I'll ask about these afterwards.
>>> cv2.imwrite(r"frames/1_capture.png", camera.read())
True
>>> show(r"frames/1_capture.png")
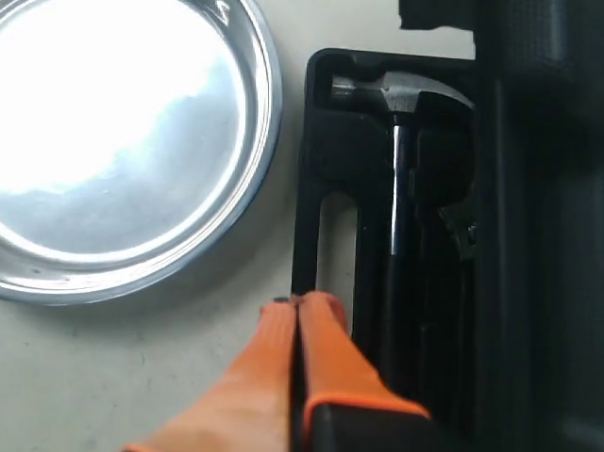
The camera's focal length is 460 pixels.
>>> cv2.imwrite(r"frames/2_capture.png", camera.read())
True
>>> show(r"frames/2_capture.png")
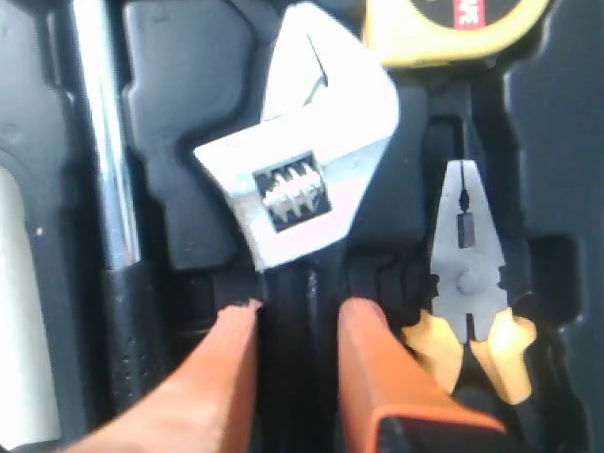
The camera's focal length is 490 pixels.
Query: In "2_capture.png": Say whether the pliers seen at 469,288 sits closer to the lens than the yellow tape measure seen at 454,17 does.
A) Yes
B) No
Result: B
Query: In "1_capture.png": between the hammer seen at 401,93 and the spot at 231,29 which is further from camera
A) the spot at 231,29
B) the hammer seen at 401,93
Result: A
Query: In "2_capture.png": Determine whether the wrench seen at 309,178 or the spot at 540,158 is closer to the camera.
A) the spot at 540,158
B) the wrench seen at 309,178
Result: B
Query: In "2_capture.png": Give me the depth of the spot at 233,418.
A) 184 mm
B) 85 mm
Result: B
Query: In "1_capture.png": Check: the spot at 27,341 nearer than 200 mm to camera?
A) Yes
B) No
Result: B
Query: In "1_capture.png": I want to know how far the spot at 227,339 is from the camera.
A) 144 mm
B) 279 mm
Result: B
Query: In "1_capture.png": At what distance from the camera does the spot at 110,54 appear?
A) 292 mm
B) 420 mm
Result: A
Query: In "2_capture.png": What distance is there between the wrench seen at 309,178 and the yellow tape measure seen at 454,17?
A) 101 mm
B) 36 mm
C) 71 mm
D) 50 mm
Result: C
